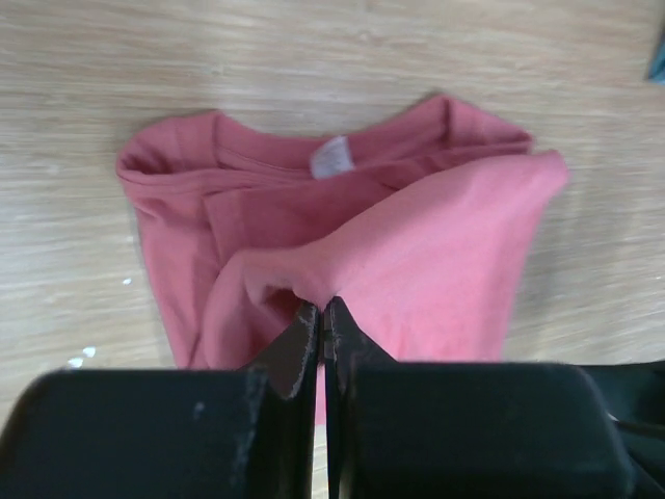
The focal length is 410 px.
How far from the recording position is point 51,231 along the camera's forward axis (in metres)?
0.213

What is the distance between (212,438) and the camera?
30 mm

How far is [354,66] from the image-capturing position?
24.2cm

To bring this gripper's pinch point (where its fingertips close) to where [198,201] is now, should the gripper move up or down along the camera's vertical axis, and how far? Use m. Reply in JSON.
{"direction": "up", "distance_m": 0.046}

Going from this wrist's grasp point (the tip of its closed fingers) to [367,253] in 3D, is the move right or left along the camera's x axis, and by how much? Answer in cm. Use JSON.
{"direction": "right", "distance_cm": 2.0}

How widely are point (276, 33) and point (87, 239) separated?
0.498 feet

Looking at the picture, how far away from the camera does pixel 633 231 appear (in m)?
0.418

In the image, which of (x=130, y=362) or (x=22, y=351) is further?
(x=130, y=362)

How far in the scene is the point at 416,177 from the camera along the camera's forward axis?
26.7 cm

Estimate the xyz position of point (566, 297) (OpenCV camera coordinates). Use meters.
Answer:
(0.240, 0.047, 0.416)

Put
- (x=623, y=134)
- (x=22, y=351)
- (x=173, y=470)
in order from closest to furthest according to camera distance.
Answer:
(x=173, y=470) < (x=22, y=351) < (x=623, y=134)

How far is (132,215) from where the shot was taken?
22.5cm

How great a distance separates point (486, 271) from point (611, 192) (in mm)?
175

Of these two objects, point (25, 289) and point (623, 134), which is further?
point (623, 134)

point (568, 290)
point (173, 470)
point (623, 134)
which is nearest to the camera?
point (173, 470)

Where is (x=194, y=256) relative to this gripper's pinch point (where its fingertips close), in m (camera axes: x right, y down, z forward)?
(-0.076, -0.016, 0.085)

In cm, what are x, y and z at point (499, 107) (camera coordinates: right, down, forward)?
(12.0, -10.4, 29.3)

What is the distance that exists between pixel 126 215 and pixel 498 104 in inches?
10.14

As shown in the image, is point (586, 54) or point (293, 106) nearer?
point (293, 106)

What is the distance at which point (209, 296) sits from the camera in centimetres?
22.7

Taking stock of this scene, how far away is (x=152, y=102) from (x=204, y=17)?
0.164 ft

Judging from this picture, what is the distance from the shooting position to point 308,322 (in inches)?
4.43

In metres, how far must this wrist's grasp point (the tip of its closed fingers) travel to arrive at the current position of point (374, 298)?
0.116

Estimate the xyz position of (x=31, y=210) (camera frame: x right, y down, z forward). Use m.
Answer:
(-0.154, -0.021, 0.206)

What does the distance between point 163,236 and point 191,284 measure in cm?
3.2

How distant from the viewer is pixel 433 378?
0.111ft

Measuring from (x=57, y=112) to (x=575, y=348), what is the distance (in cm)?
51.9
